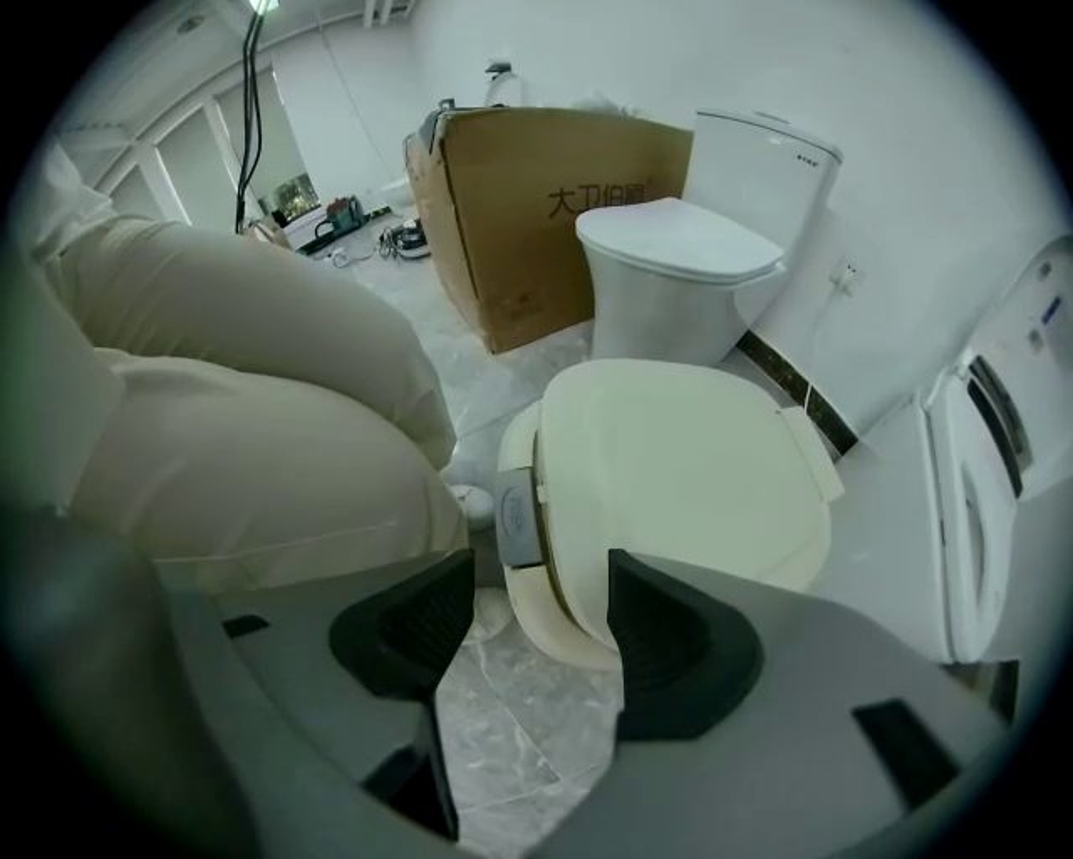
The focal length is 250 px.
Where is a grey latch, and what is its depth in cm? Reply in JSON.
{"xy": [515, 494], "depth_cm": 16.0}
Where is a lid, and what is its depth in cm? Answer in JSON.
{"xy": [673, 237], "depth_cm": 35.8}
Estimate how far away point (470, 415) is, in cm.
67.2
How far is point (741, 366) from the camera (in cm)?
72.6
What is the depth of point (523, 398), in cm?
69.0
